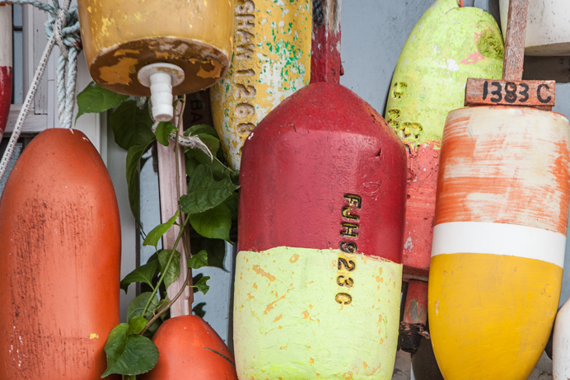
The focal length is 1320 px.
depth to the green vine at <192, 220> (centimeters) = 128.4
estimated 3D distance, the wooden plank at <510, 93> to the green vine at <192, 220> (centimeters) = 33.1
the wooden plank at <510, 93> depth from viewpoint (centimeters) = 123.1
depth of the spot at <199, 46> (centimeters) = 116.2
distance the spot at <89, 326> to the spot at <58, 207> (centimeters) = 11.3
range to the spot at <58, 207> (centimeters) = 120.5
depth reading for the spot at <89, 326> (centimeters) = 119.3
